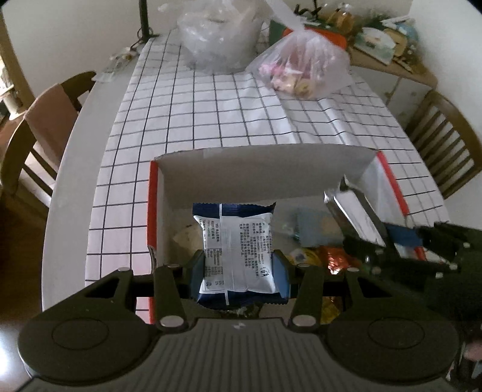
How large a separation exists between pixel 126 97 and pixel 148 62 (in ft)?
0.542

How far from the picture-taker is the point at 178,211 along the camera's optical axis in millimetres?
298

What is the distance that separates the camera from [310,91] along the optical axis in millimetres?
439

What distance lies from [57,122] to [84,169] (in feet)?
1.078

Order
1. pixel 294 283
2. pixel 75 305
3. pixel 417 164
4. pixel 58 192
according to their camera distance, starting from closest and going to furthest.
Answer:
pixel 75 305 → pixel 294 283 → pixel 58 192 → pixel 417 164

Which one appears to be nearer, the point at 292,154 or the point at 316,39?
the point at 292,154

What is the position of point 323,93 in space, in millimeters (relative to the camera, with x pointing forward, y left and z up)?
(442, -191, 244)

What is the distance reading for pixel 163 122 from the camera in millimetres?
390

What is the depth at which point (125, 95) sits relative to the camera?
1.430ft

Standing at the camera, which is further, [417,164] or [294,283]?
[417,164]

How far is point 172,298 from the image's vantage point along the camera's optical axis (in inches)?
2.78

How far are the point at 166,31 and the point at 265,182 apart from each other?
0.670m

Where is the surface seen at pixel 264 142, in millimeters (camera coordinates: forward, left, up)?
(376, -44, 100)

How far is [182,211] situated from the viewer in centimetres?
29.9

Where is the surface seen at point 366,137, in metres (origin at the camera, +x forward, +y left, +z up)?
(0.409, -0.272, 0.133)

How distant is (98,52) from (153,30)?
9.64 inches

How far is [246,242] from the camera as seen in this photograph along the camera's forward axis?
0.146m

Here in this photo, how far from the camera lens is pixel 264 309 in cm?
23.6

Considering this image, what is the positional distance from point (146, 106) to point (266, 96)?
9.92 inches

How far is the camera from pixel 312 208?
316 millimetres

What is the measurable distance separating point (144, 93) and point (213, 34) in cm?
20.4

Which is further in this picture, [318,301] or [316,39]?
[316,39]

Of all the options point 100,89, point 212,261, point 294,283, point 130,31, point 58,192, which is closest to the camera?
point 294,283
